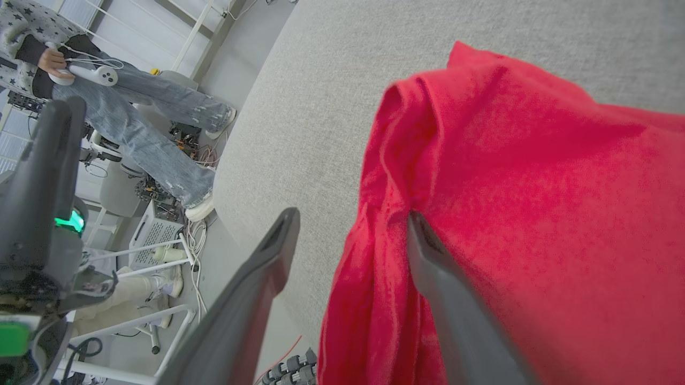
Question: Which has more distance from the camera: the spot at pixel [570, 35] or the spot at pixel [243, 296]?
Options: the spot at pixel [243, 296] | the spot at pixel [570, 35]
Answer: the spot at pixel [570, 35]

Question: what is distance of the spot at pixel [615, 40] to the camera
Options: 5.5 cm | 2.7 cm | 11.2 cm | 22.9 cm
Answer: 11.2 cm

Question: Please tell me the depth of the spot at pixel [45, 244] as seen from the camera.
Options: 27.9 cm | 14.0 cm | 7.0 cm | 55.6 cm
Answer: 14.0 cm

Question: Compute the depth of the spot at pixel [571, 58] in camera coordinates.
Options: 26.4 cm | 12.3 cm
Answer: 12.3 cm

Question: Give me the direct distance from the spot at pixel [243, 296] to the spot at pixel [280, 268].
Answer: 1.6 cm

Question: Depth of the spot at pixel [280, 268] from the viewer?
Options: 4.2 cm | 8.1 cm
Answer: 8.1 cm

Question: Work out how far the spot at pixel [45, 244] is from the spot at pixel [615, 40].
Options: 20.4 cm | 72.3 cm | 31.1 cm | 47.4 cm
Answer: 31.1 cm

